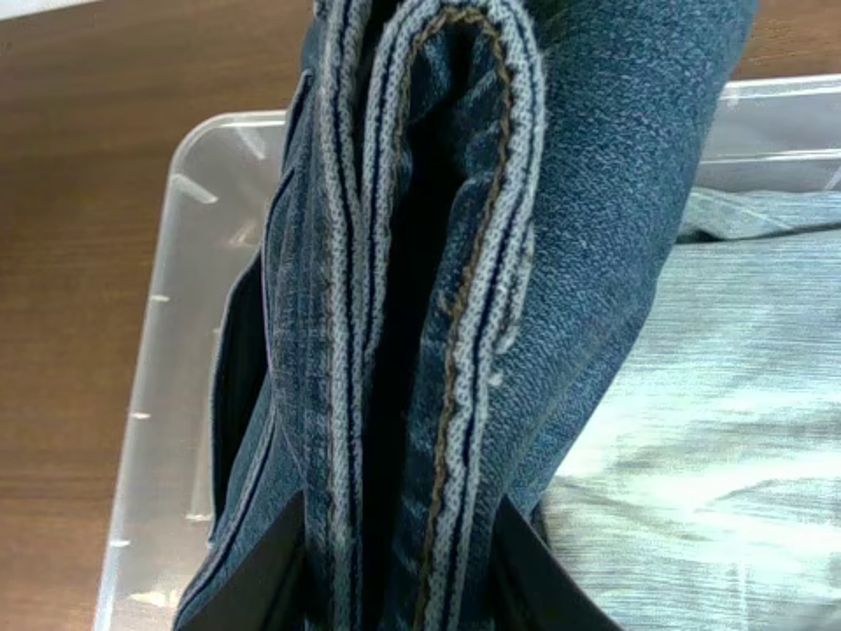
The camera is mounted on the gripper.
What distance is the garment near (749, 505) from the robot's fingertips, in inches? Roughly 8.7 inches
